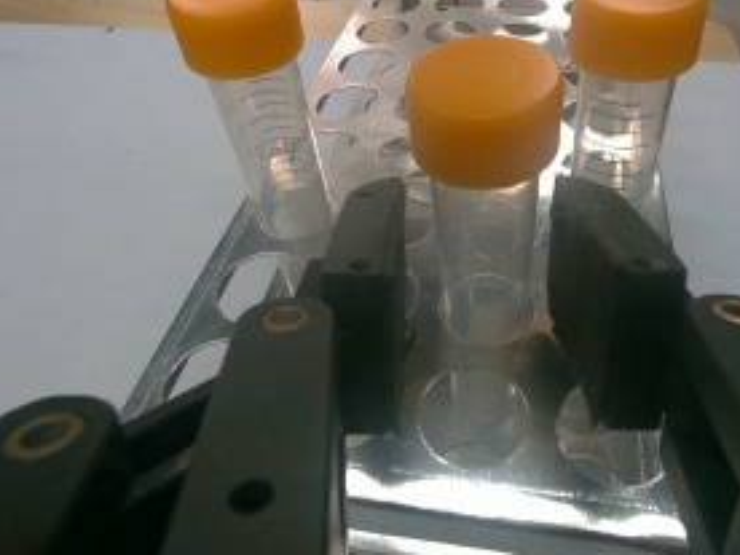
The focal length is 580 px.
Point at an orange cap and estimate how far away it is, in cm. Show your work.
Location: (234, 6)
Edges: (179, 34), (296, 5)
Span in pixels = √((296 - 179)² + (34 - 5)²) = 121 px
Real span ≈ 1.9 cm
Depth = focal length × real span / span in pixels = 580 × 1.9 / 121 = 9.1 cm
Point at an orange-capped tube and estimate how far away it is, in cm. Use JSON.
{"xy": [486, 79], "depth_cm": 7.3}
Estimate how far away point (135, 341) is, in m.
0.201
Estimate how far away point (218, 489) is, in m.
0.049
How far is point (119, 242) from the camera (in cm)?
23.5
